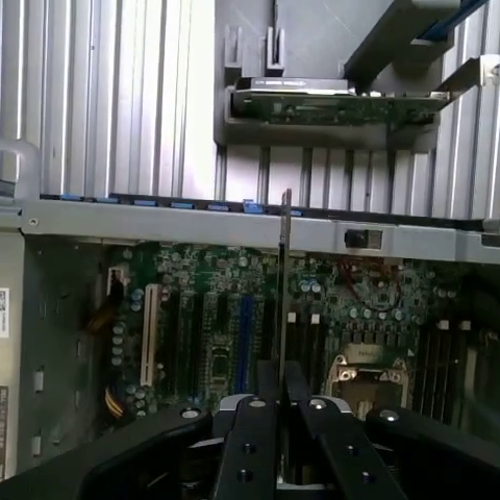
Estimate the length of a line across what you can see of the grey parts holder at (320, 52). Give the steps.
Physical size ≈ 20.8 cm
Edges: (216, 76), (441, 76)
Size in pixels = 441 − 216 = 225 px
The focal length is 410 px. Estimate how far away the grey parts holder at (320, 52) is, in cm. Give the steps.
Distance from the camera = focal length × physical size / size in pixels = 410 × 20.8 / 225 = 37.9 cm
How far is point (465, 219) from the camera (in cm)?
39.2
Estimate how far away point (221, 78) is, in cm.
36.4
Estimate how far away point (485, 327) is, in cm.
35.5
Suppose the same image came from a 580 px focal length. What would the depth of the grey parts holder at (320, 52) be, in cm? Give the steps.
Distance from the camera = focal length × physical size / size in pixels = 580 × 20.8 / 225 = 53.6 cm
